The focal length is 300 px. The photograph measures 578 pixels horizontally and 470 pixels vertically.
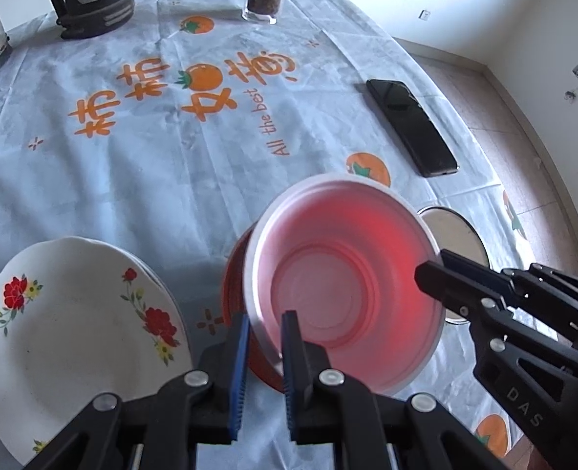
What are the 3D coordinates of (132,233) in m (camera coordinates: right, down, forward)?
(-0.129, -0.002, 0.222)

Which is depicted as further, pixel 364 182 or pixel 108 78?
pixel 108 78

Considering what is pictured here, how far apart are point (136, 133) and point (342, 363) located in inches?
10.81

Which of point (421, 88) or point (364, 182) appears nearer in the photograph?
point (364, 182)

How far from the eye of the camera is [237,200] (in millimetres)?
257

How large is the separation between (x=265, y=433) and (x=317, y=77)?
39.8cm

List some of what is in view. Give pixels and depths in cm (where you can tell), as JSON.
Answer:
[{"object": "pink bowl", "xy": [342, 281], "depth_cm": 18.7}, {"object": "red bowl", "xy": [237, 302]}, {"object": "tabletop", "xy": [127, 185], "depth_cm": 23.8}]

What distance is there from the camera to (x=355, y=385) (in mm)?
75

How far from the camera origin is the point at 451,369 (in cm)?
24.1

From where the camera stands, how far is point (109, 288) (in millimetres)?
175

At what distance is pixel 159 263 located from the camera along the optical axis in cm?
21.9

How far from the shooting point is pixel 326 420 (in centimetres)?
6.7

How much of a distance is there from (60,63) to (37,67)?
0.049 metres

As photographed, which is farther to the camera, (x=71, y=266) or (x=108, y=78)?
(x=108, y=78)

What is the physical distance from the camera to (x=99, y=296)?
6.92 inches

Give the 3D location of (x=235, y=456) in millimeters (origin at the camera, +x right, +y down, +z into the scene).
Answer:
(-36, 163, 174)

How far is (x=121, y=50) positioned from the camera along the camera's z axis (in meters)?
0.310

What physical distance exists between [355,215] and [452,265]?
0.066 metres
